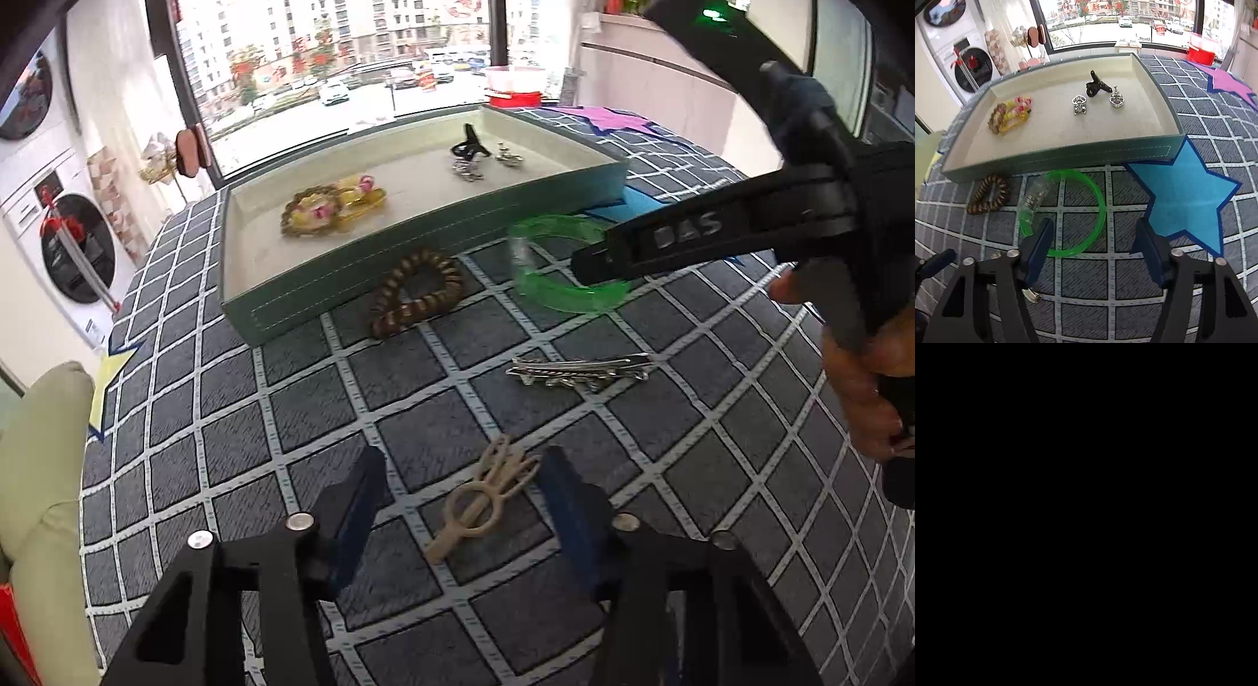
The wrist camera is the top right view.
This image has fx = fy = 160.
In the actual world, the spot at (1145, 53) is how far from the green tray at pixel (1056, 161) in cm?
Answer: Around 193.6 cm.
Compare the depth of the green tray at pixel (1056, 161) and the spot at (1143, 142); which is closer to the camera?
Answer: The spot at (1143, 142), it seems.
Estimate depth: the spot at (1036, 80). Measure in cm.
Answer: I'd estimate 25.7 cm.
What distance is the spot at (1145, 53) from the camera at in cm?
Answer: Roughly 138.1 cm.
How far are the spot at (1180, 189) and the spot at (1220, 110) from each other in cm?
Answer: 16.5 cm
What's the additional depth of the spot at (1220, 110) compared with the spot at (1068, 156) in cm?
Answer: by 3.0 cm
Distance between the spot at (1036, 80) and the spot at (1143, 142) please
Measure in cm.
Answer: 24.1 cm
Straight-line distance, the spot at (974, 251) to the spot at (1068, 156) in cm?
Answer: It comes to 14.5 cm.
